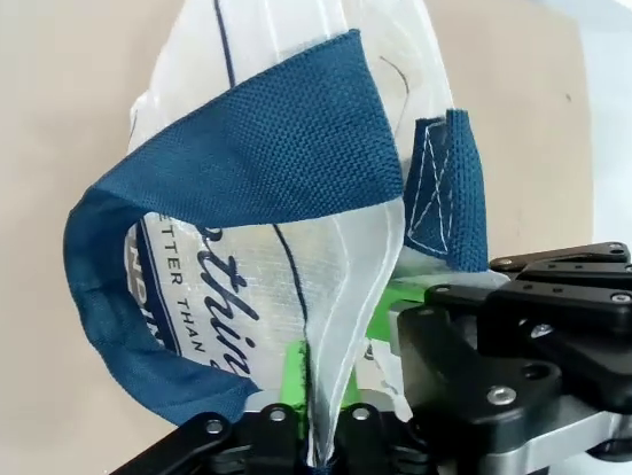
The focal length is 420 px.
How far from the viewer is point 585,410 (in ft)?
0.204

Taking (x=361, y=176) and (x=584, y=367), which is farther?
(x=361, y=176)

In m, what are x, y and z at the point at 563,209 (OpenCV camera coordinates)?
(0.377, -0.044, 0.555)

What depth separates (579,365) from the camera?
7.0 centimetres

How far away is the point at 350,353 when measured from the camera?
11.1 centimetres

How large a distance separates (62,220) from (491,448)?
34.4 cm

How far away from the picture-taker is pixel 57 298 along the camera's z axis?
0.307 m

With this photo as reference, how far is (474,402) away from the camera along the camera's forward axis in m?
0.067

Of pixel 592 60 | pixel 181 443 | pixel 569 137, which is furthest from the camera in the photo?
pixel 592 60

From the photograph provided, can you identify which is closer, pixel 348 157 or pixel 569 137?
pixel 348 157

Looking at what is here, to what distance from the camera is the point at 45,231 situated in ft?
0.969

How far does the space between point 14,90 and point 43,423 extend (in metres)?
0.303

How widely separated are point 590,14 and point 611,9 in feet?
0.237

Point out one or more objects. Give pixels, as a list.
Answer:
- navy strap [250,166]

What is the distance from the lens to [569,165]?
0.547 meters

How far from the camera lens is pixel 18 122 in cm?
27.1

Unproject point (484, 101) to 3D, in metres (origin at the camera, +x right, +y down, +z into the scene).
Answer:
(0.203, -0.165, 0.456)

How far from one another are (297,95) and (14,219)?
317 millimetres
